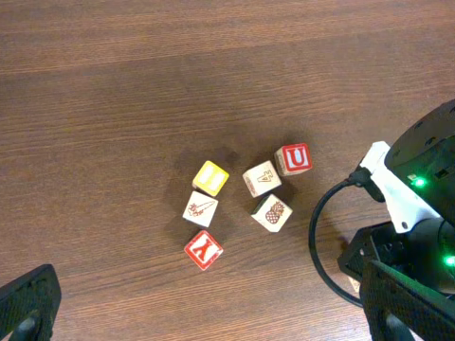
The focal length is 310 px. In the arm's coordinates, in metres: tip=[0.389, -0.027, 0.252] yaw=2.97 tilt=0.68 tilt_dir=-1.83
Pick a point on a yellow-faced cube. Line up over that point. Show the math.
Yellow-faced cube: at (212, 176)
Where the gripper would land: (195, 252)
Offset right in the picture ≈ 0.017 m
Offset up in the picture ≈ 0.081 m
Picture right, in the arm's axes = (cos(yaw), sin(yaw)) = (cos(2.97), sin(2.97)) = (-0.985, 0.171)
Picture up, in the arm's axes = (-sin(yaw), cos(yaw)) = (-0.171, -0.985)
Move = offset right · picture right + offset up · picture up = 0.017 · (-0.985, 0.171) + 0.081 · (-0.171, -0.985) = (-0.031, -0.077) m
Target = tip + move = (0.389, -0.027) + (-0.031, -0.077) = (0.358, -0.104) m
Distance to move = √((-0.031)² + (-0.077)²) = 0.083 m
Lined up before moving (within 0.02 m)? 0.083 ≥ 0.02, so no
